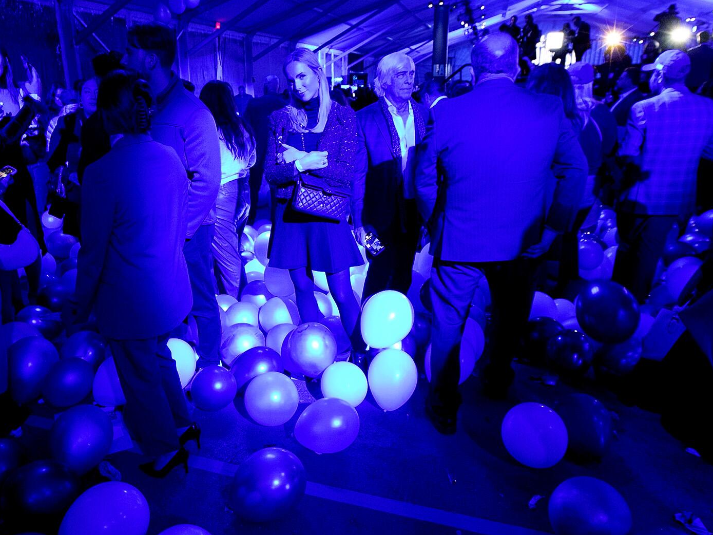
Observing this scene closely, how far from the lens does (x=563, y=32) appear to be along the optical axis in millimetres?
15827

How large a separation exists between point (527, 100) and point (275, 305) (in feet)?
6.23

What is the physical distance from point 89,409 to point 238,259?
1.57 meters

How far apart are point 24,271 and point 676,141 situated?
514 cm

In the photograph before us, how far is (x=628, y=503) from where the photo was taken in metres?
2.20

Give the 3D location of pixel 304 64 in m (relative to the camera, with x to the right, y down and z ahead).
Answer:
(-0.26, -0.97, 2.49)

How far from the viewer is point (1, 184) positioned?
9.44 feet

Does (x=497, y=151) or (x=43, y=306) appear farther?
(x=43, y=306)

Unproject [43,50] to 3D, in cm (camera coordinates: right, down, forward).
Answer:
(-508, -351, 812)

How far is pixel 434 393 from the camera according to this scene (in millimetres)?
2667

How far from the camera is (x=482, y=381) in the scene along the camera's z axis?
10.1 feet

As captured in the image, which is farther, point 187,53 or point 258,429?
point 187,53

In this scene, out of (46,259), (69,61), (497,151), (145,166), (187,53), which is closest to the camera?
(145,166)

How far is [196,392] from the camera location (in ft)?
8.55

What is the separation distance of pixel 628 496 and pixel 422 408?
41.1 inches

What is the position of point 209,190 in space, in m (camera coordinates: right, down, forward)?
(-0.75, -0.39, 2.57)

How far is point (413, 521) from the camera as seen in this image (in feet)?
6.64

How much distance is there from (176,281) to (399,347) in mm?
1474

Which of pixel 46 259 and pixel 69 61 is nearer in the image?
pixel 46 259

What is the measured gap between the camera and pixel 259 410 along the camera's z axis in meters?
2.46

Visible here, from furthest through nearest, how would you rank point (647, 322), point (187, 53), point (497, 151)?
point (187, 53) → point (647, 322) → point (497, 151)

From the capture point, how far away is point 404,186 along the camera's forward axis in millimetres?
3056

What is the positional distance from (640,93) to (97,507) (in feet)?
19.2
